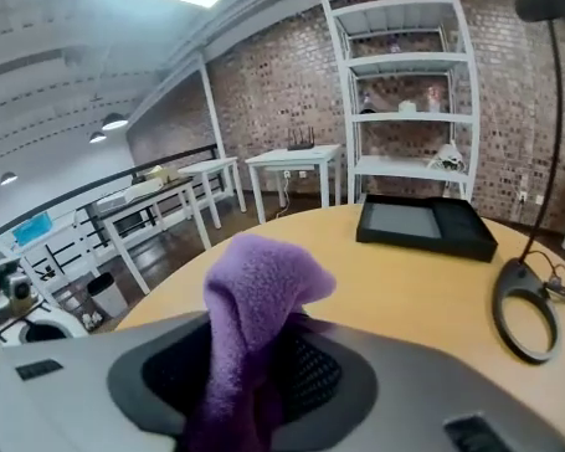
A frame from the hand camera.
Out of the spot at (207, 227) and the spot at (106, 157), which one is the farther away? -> the spot at (106, 157)
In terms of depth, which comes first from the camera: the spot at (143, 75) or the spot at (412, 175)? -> the spot at (412, 175)
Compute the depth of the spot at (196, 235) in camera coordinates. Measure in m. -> 2.14 meters
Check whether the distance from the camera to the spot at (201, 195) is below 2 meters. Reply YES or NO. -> NO
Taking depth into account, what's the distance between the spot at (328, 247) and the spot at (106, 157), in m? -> 6.44 meters
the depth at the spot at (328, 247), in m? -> 0.42 meters
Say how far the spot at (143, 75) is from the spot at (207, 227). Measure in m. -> 3.94 meters
